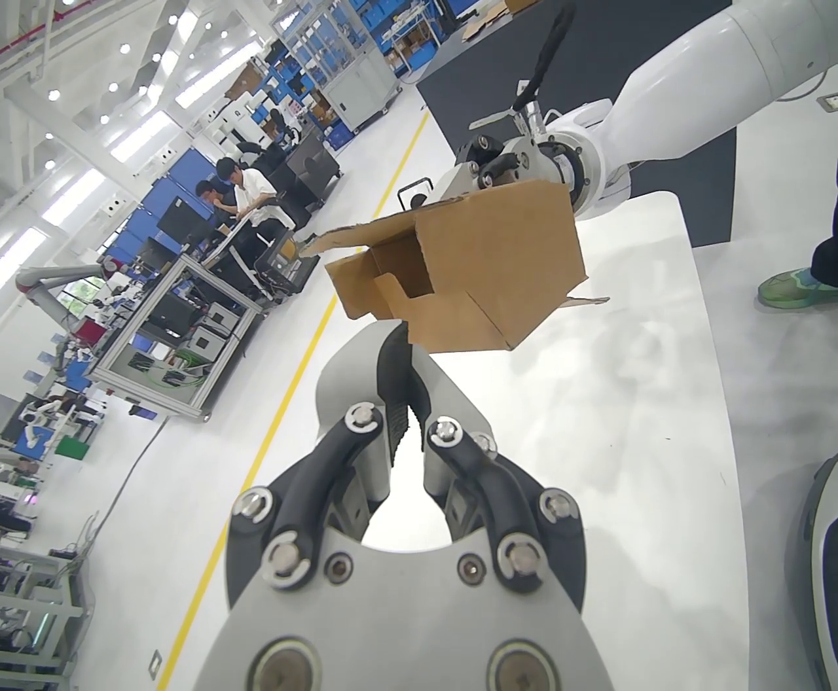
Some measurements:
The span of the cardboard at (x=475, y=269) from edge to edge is 0.08 metres.
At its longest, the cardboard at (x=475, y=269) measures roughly 0.15 metres.
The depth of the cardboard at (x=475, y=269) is 0.15 metres.
